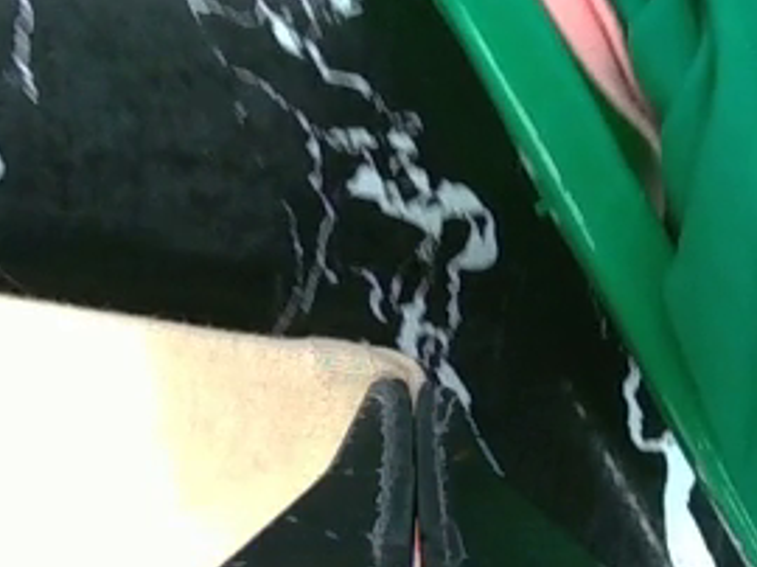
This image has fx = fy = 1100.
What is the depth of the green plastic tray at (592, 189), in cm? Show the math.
Physical span ≈ 1.3 cm
Edges: (490, 93), (567, 48)
Span in pixels = √((567 − 490)² + (93 − 48)²) = 89 px
Distance = focal length × physical span ÷ span in pixels = 1100 × 1.3 ÷ 89 = 16.1 cm
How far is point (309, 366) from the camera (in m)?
0.18
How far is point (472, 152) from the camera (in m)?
0.22
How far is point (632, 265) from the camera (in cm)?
15.4
